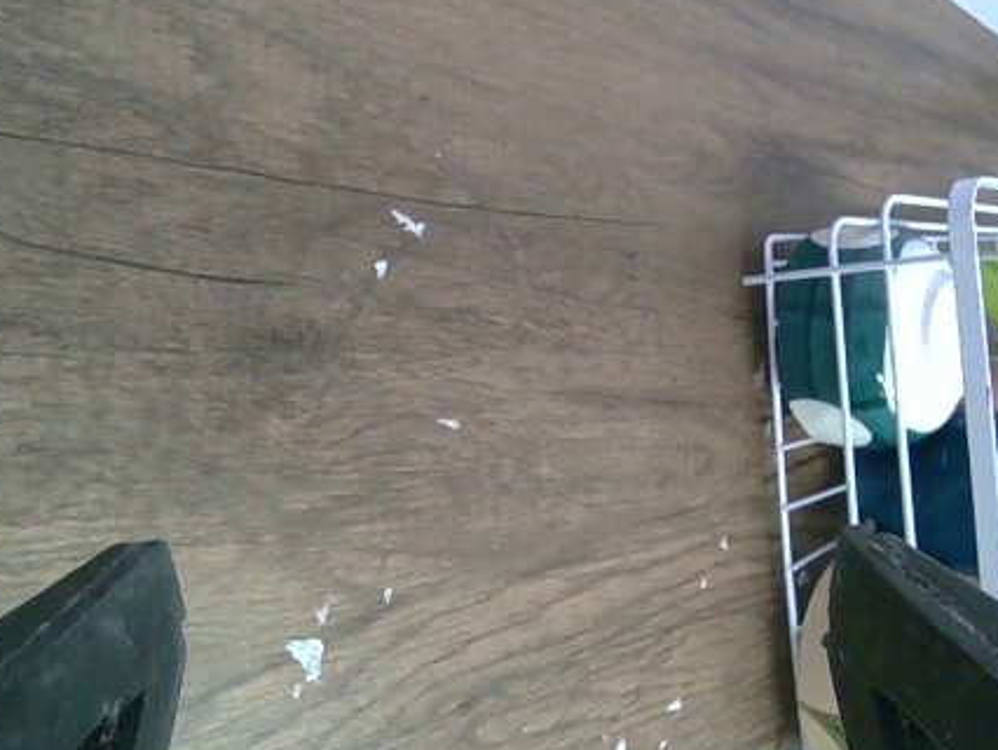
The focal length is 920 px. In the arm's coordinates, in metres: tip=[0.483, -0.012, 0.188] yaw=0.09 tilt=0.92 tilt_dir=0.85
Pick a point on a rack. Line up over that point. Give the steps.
Rack: at (966, 221)
Spot straight below the gripper: (4, 483)
Offset right in the picture ≈ 0.316 m
Offset up in the picture ≈ 0.086 m
Picture right, in the arm's axes = (cos(yaw), sin(yaw)) = (cos(0.09), sin(0.09)) = (0.996, 0.090)
Picture up, in the arm's axes = (-sin(yaw), cos(yaw)) = (-0.090, 0.996)
Move = offset right × picture right + offset up × picture up = 0.316 × (0.996, 0.090) + 0.086 × (-0.090, 0.996) = (0.307, 0.114) m
New position = tip + move = (0.483, -0.012) + (0.307, 0.114) = (0.790, 0.102) m
Length of the move = √(0.307² + 0.114²) = 0.327 m
Already lined up (within 0.02 m)? 0.327 ≥ 0.02, so no
